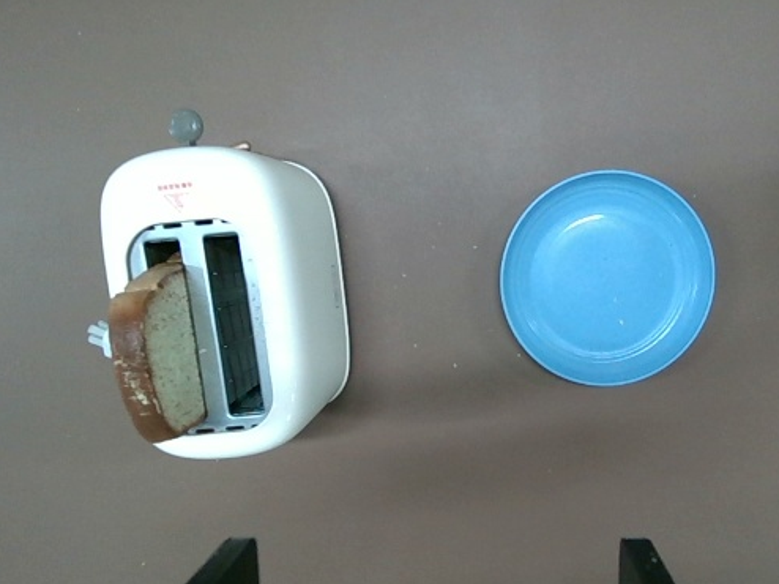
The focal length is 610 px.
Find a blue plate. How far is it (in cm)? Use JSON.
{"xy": [607, 278], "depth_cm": 57.9}
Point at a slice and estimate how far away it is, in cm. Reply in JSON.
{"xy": [152, 352], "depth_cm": 36.5}
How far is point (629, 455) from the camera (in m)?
0.61
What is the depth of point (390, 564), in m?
0.62
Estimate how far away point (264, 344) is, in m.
0.43
